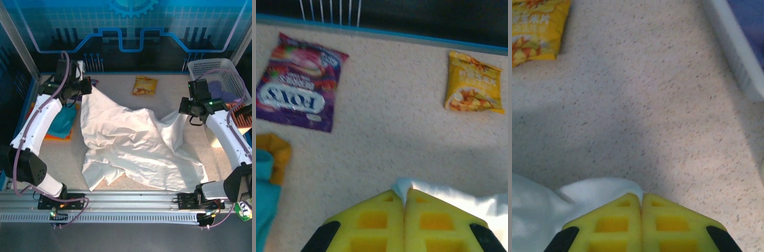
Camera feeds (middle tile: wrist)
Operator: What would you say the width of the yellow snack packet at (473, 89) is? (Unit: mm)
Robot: 124 mm
